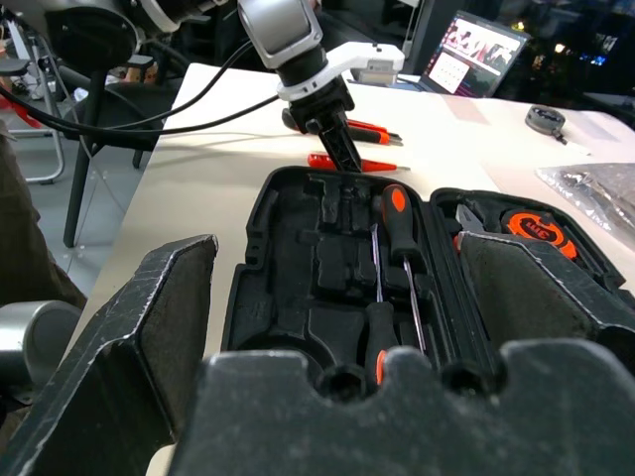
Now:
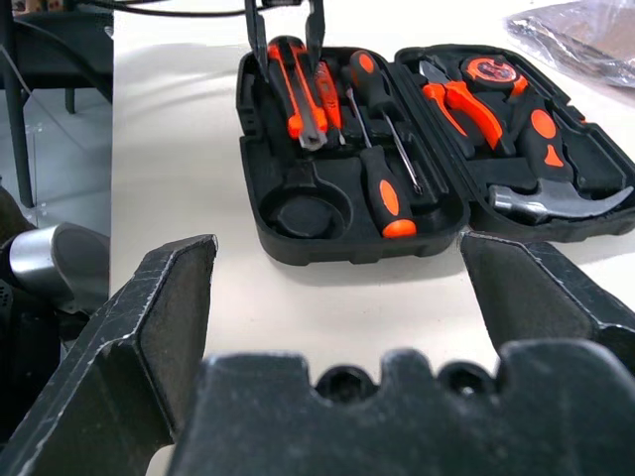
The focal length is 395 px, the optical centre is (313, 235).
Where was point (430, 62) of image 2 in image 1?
[468, 207]
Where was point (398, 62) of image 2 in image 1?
[433, 203]
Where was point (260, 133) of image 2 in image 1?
[262, 263]
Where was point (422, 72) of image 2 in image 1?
[457, 218]
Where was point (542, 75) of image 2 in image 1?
[593, 246]
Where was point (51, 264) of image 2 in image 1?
[19, 348]
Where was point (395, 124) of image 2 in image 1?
[415, 276]
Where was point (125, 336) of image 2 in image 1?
on the gripper
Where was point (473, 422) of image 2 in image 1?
on the gripper
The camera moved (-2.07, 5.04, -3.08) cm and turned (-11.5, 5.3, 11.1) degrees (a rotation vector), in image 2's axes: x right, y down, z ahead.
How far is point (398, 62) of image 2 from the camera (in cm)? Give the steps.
In image 1: (433, 203)
Lens distortion: small
Without the rotation = (433, 203) rotated by (11.5, -5.3, -11.1) degrees = (382, 103)
Parallax in y = 103 - 62 = 41 px
Pixels from centre = 103 - 235 = -132 px
Depth = (focal length × move down - pixels from centre × move ahead) / parallax = (395 × 5.04 - (-132) × (-3.08)) / 41 = (1990.8 - 406.56) / 41 = 1584.24 / 41 = 38.6 cm
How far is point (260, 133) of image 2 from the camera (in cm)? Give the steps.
In image 1: (262, 263)
Lens distortion: small
Without the rotation = (262, 263) rotated by (11.5, -5.3, -11.1) degrees = (223, 197)
Parallax in y = 197 - 133 = 64 px
Pixels from centre = 197 - 235 = -38 px
Depth = (focal length × move down - pixels from centre × move ahead) / parallax = (395 × 5.04 - (-38) × (-3.08)) / 64 = (1990.8 - 117.04) / 64 = 1873.76 / 64 = 29.3 cm
